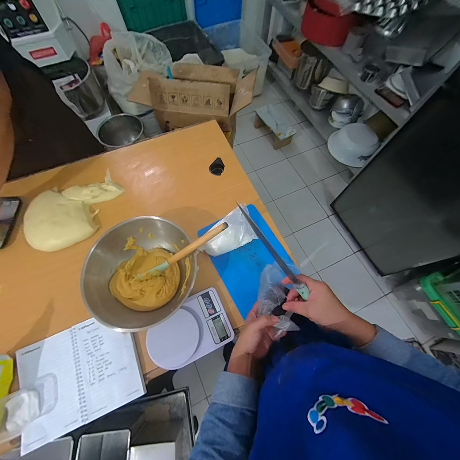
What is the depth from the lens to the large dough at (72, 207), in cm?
62.3
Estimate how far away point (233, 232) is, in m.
0.54
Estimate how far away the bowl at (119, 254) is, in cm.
51.3
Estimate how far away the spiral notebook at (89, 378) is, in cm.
47.7
